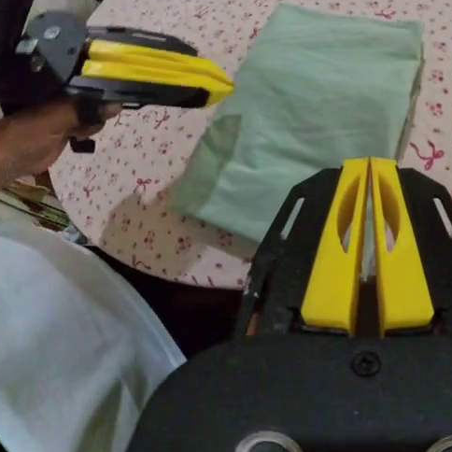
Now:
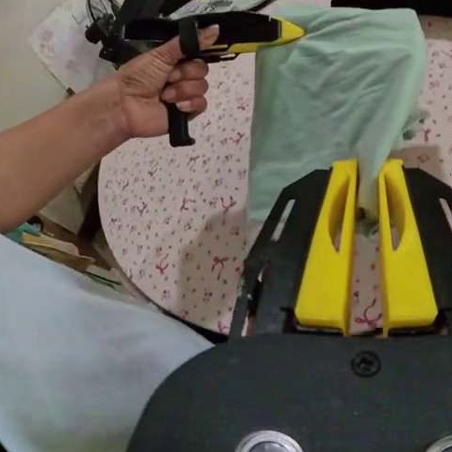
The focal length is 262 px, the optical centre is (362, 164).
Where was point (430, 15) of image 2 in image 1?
out of view
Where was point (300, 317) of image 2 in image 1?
on the gripper
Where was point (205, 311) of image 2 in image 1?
[123, 243]
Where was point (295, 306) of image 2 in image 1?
on the gripper
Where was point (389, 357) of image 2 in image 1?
on the gripper
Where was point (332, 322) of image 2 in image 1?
on the gripper
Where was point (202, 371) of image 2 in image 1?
on the gripper
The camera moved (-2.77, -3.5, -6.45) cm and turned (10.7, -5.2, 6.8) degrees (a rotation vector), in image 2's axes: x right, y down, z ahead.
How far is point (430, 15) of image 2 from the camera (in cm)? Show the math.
Match in image 1: out of view, so can't triangulate
Depth ≈ 55.6 cm
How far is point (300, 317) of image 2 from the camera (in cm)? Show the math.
Match in image 1: it moves with the camera, so can't triangulate
Depth ≈ 5.8 cm
